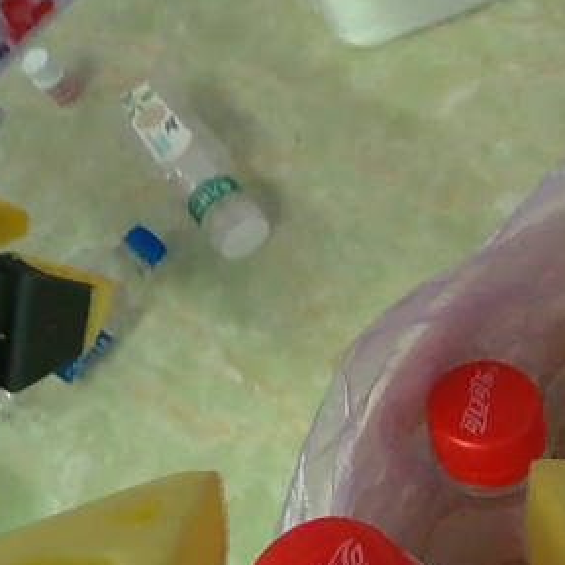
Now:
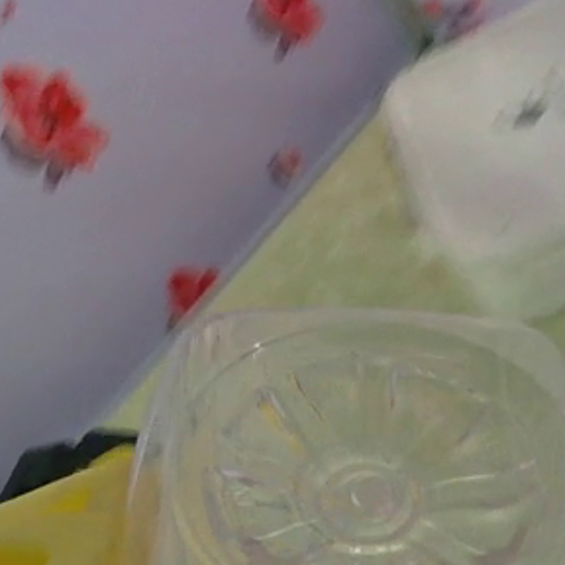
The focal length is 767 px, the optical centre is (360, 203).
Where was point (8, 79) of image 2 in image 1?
out of view
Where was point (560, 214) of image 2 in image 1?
out of view
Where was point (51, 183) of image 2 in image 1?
out of view
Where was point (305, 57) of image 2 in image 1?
out of view
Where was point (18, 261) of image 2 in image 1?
out of view
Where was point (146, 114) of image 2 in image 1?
out of view
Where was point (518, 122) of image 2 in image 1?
out of view
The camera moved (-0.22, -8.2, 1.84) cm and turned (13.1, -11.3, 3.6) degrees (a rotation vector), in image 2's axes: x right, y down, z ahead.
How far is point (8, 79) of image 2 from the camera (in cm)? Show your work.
Same point in image 1: out of view, so can't triangulate
Depth ≈ 65.6 cm
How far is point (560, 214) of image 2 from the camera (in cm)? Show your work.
Same point in image 1: out of view, so can't triangulate
Depth ≈ 53.6 cm
